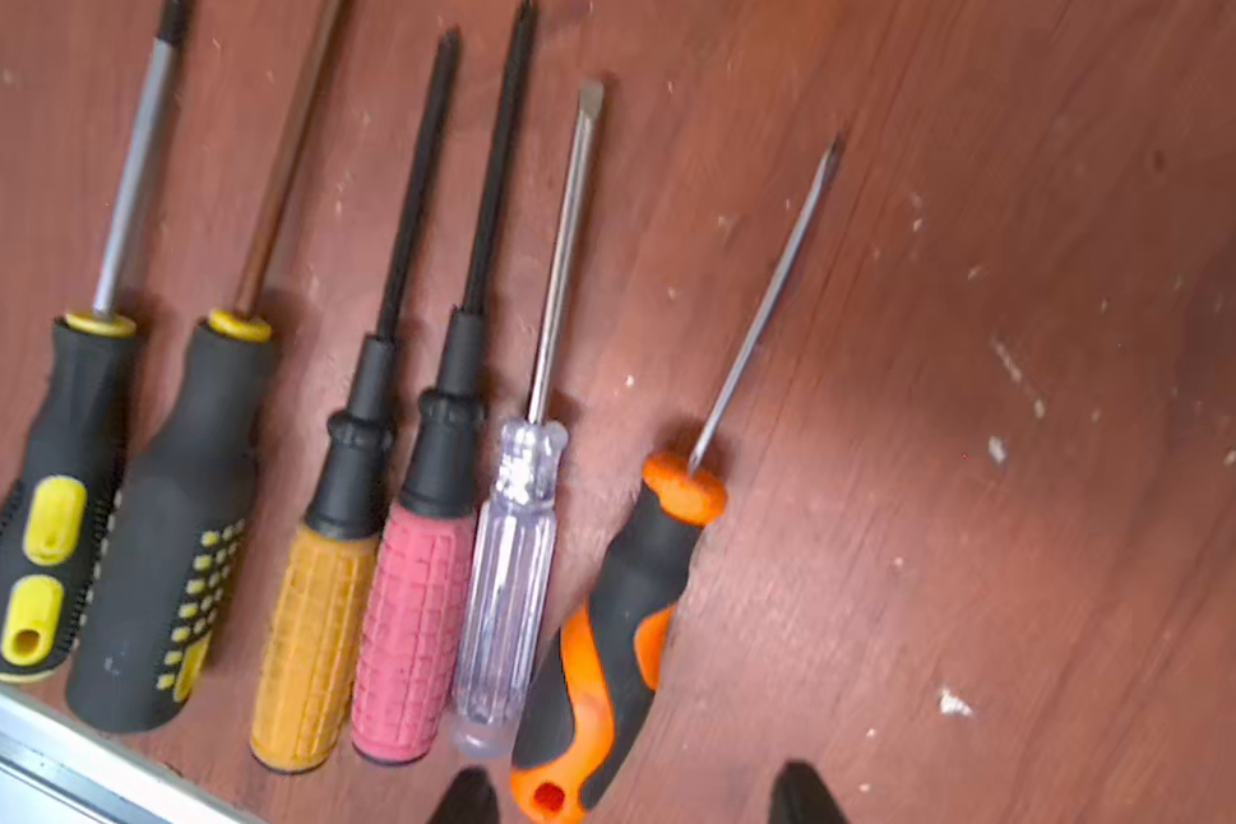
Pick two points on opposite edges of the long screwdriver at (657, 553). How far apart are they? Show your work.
True size ≈ 14.9 cm
Opposite edges: (535, 820), (840, 155)
Size in pixels = √((840 − 535)² + (820 − 155)²) = 732 px
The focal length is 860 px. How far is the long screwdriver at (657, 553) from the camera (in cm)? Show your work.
Depth = focal length × true size / size in pixels = 860 × 14.9 / 732 = 17.5 cm
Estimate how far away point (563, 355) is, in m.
0.197
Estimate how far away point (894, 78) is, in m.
0.180
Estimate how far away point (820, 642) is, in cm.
19.7
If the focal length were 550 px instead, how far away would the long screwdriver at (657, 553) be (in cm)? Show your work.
Depth = focal length × true size / size in pixels = 550 × 14.9 / 732 = 11.2 cm
